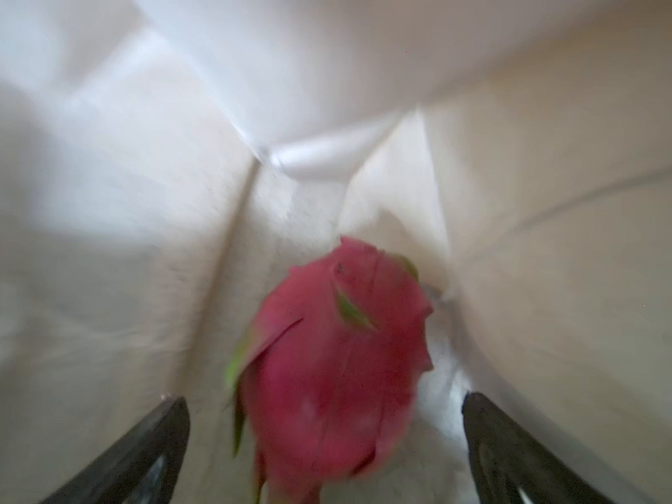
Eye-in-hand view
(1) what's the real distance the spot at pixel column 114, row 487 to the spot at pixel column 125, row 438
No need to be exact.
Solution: Estimated: 0.01 metres.
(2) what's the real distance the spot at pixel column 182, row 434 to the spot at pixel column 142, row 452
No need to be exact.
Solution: Estimated: 0.02 metres.
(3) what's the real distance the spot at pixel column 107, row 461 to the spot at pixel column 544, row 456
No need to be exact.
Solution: Estimated: 0.10 metres.
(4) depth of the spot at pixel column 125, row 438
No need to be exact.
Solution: Estimated at 0.07 metres.
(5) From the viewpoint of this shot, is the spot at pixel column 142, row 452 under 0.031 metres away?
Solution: No
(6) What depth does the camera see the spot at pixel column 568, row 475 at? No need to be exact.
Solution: The spot at pixel column 568, row 475 sits about 0.06 metres away.
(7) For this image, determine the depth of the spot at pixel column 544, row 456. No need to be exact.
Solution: 0.07 metres or so.
